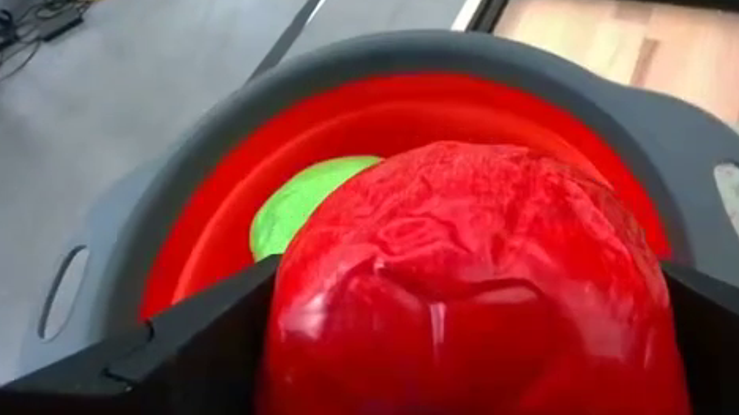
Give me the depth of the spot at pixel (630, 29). 452 mm
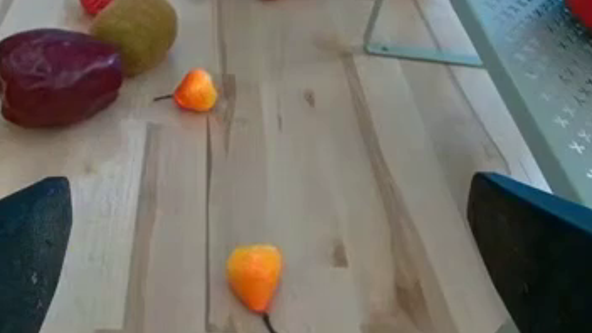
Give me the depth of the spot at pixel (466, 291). 357 mm
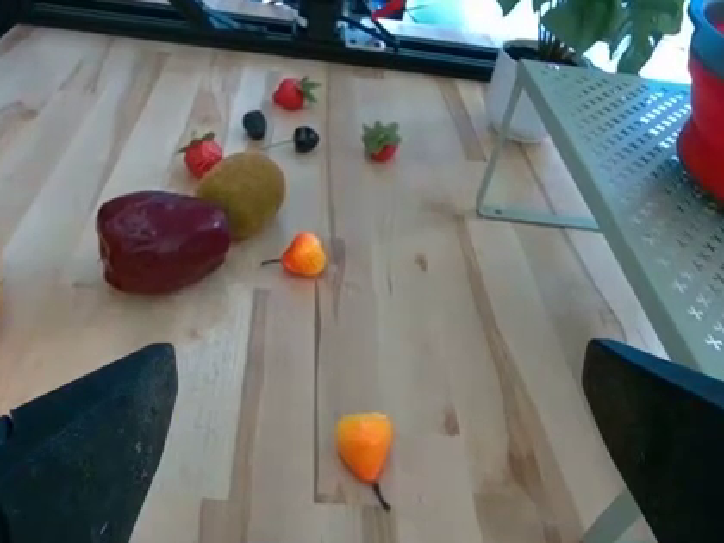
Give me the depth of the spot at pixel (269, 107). 593 mm
